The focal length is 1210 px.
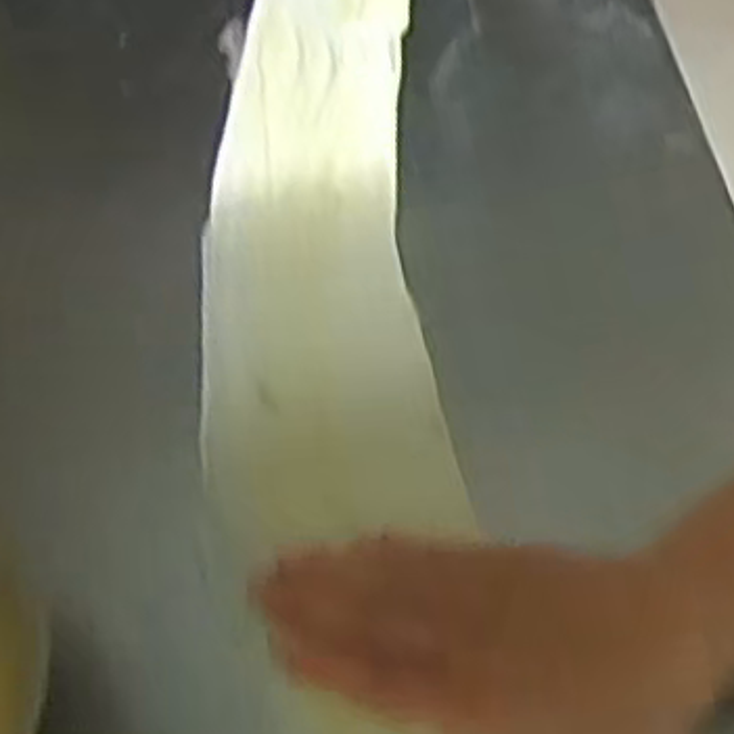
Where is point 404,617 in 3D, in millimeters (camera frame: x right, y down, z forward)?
(15, 92, 457)

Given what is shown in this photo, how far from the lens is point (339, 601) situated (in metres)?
0.464

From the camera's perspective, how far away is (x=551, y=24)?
0.619m

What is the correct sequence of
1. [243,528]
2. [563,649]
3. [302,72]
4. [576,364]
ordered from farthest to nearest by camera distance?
[576,364]
[302,72]
[243,528]
[563,649]

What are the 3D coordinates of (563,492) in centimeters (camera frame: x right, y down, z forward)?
(12.2, 7.7, 75.1)

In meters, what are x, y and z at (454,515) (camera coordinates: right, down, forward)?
(0.037, 0.062, 0.513)

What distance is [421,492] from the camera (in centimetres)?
51.5

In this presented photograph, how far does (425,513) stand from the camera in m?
0.511

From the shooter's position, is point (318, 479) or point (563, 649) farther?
point (318, 479)

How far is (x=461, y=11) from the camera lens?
629mm

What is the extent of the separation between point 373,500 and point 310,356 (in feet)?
0.224

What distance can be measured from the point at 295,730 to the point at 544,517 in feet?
1.061

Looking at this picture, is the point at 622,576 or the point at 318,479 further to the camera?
the point at 318,479

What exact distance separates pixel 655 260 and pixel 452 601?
0.908 feet

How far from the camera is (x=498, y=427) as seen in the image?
73.1cm

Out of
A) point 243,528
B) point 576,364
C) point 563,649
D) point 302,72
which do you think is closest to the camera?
point 563,649

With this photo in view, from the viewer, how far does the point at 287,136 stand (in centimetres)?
57.2

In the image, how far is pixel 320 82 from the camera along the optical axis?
1.967ft

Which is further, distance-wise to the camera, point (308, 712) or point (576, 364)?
point (576, 364)

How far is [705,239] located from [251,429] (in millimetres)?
283

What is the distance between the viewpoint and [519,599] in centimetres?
45.2

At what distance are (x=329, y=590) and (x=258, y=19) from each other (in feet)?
0.992

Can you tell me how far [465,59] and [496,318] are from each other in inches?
6.00
